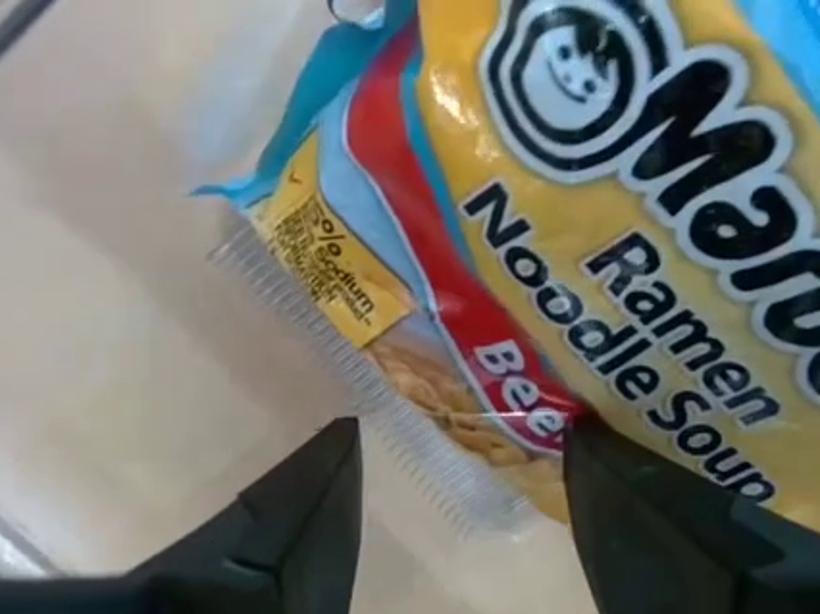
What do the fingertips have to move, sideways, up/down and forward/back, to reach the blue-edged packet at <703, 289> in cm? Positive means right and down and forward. [2.7, -3.4, -1.7]
